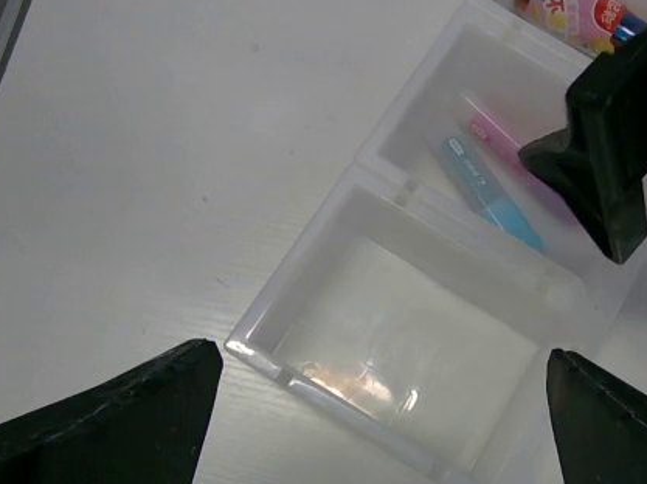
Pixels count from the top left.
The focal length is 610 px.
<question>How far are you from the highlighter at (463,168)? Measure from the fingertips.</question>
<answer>Estimated at 11 in.</answer>
